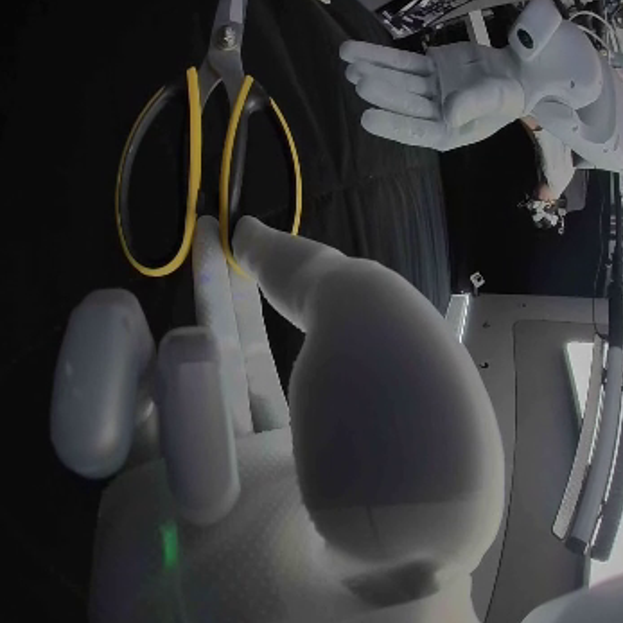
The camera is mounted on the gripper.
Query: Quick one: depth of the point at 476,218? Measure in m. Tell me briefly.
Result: Approximately 2.20 m.
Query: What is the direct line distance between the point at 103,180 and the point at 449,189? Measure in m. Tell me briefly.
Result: 2.85 m or so.
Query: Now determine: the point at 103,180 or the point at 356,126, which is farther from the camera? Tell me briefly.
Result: the point at 356,126
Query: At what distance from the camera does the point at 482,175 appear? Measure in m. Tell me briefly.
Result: Looks like 1.99 m.
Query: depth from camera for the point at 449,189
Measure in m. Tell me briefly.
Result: Approximately 2.27 m.
